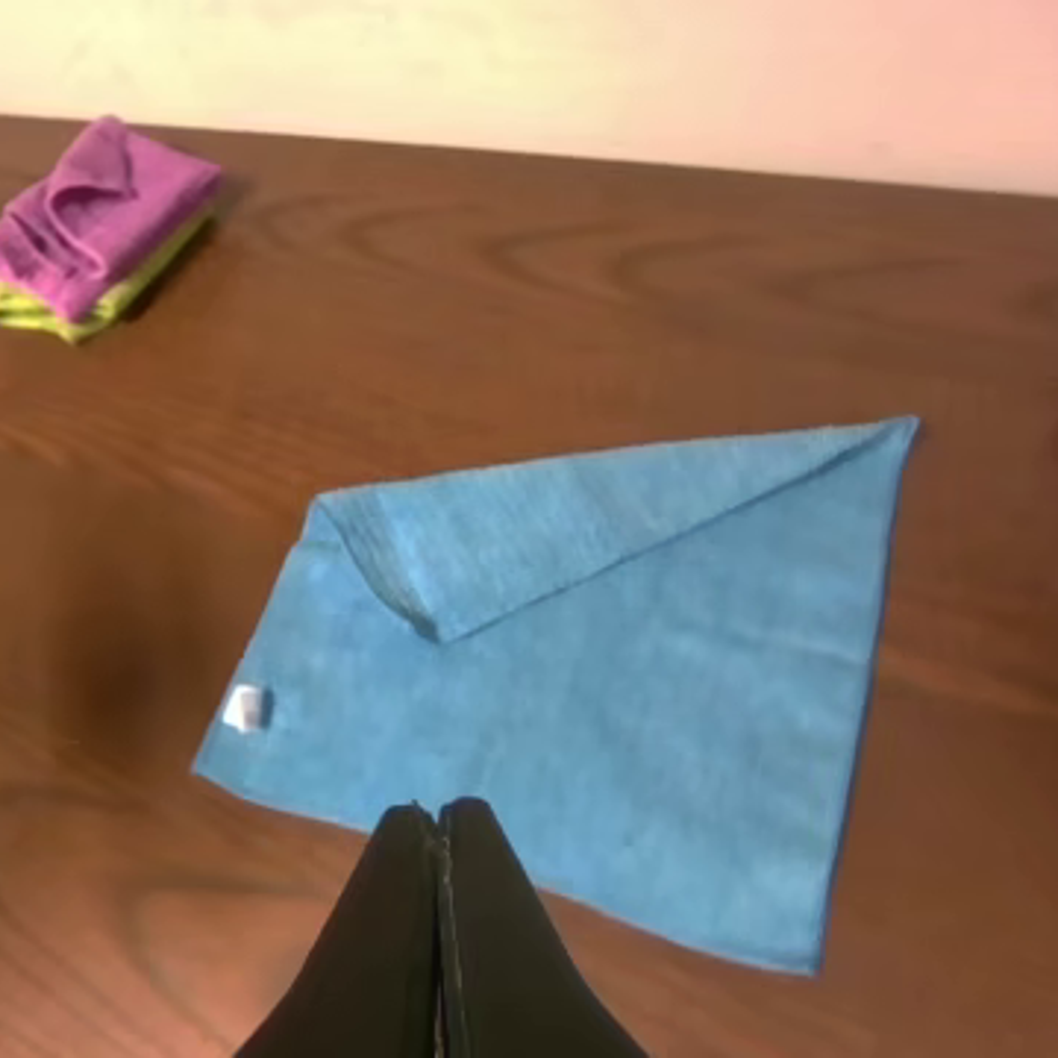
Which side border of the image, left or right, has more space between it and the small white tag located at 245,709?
right
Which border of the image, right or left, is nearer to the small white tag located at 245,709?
left
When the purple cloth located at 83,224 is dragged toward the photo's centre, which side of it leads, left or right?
right
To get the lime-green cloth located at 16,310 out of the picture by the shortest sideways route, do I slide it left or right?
left
